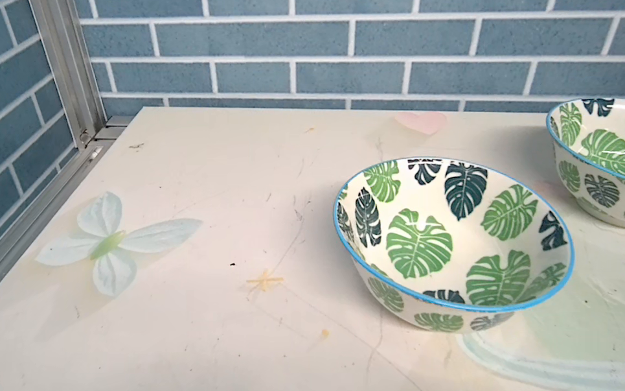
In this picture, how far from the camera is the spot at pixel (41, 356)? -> 24.2 cm
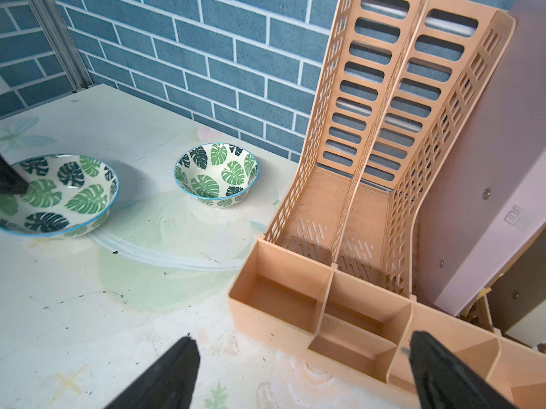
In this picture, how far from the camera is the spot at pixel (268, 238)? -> 27.7 cm
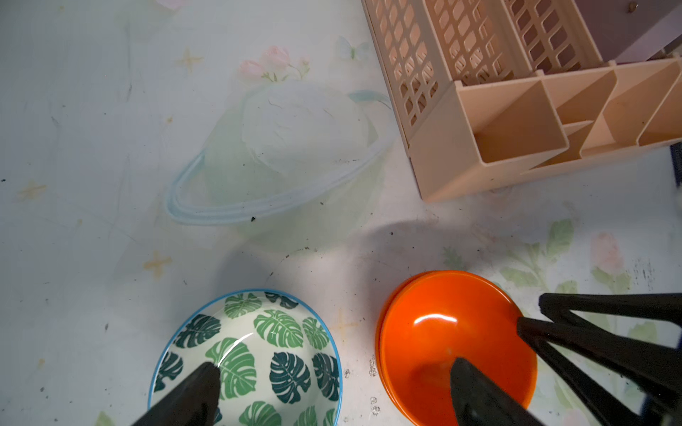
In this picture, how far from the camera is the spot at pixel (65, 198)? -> 22.7 cm
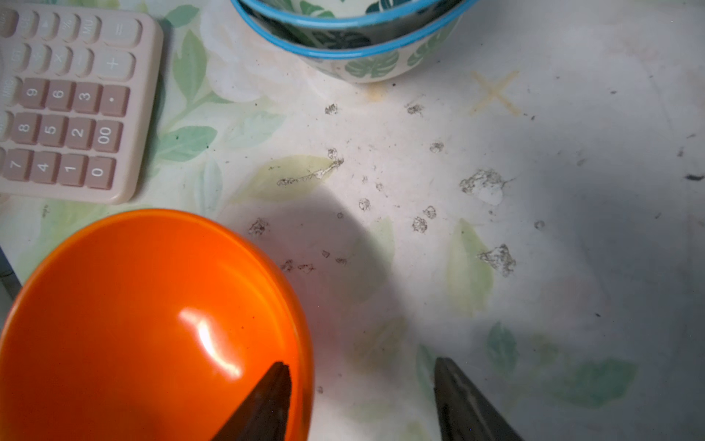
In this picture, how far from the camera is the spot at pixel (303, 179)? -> 14.3 cm
